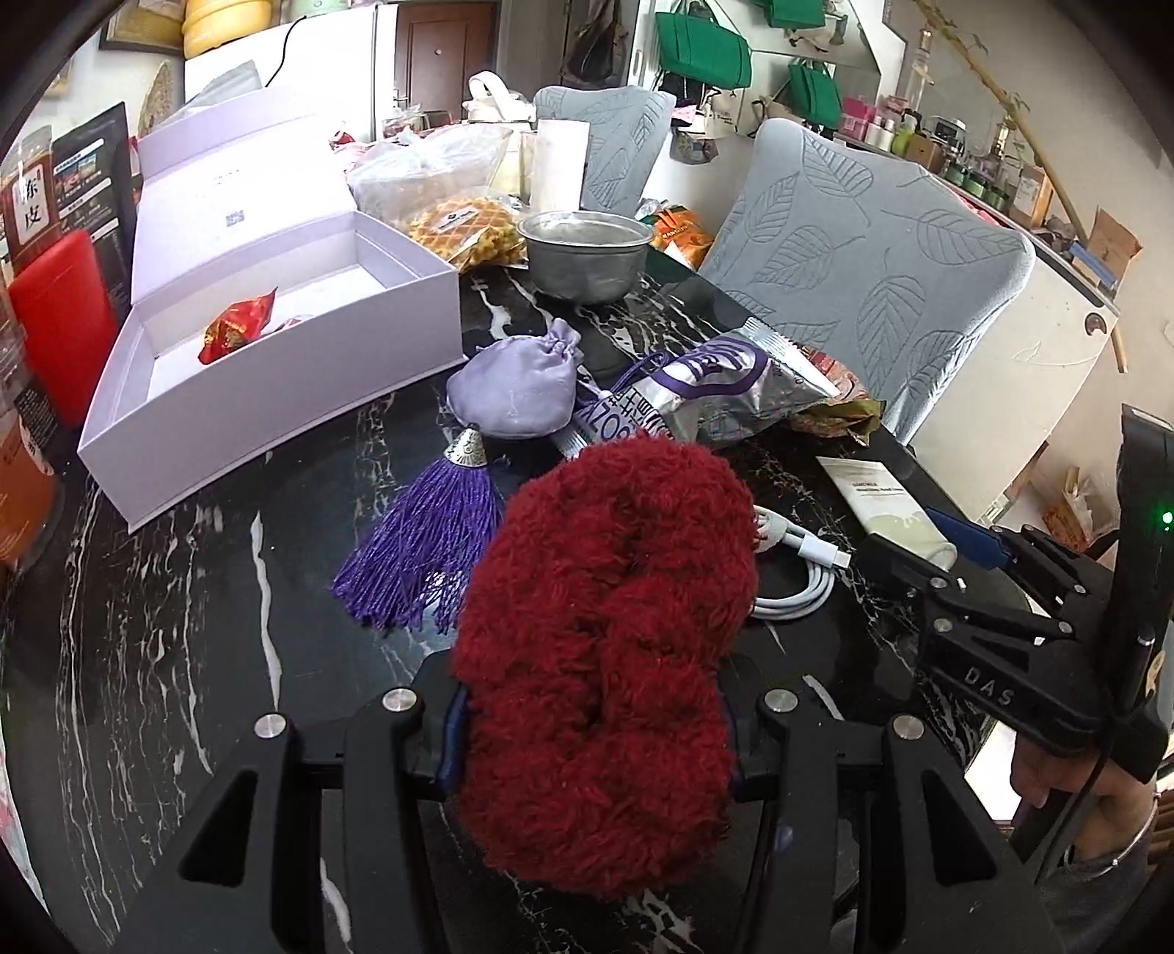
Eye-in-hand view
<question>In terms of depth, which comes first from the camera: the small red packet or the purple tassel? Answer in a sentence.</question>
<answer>When the small red packet and the purple tassel are compared by distance to the camera, the closer is the purple tassel.</answer>
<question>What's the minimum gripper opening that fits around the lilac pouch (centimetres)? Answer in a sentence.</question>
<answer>Measured across, the lilac pouch comes to 5.8 centimetres.</answer>
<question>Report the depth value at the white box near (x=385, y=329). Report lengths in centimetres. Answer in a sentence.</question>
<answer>The estimated depth of the white box near (x=385, y=329) from the camera is 19.7 centimetres.</answer>
